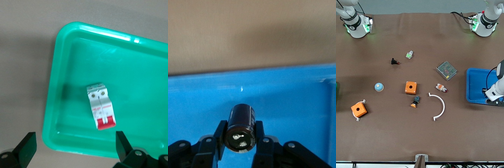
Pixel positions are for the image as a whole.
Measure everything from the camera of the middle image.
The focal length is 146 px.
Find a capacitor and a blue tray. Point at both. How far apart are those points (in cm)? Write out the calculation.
Capacitor: at (240, 127), depth ≈ 13.2 cm
Blue tray: at (297, 100), depth ≈ 19.4 cm
Offset in the image plane ≈ 7.4 cm
Depth offset = 19.4 - 13.2 = 6.2 cm
Straight-line distance = √(offset in the image plane² + depth offset²) = √(7.4² + 6.2²) = 9.7 cm
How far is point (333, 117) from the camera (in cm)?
19.6
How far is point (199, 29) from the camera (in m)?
0.176
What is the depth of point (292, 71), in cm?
15.5
